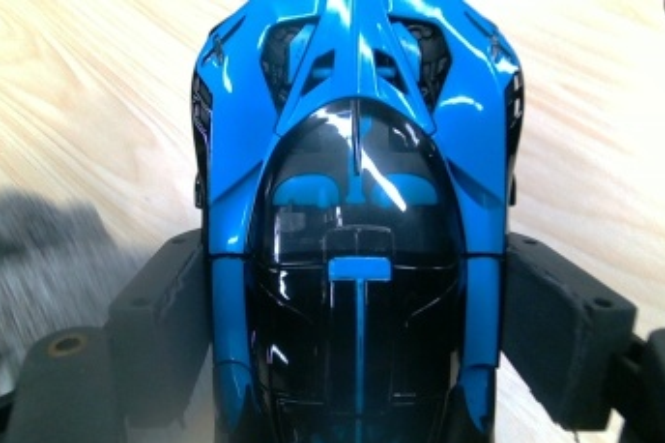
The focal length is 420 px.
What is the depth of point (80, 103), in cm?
25.8
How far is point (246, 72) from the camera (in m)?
0.079
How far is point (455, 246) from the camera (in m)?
0.074
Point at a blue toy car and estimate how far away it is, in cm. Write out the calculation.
Position in the image: (358, 95)
Edge pixels: (203, 231), (505, 231)
Span in pixels = 505 − 203 = 302 px
Physical span ≈ 5.6 cm
Distance from the camera = focal length × physical span ÷ span in pixels = 420 × 5.6 ÷ 302 = 7.8 cm
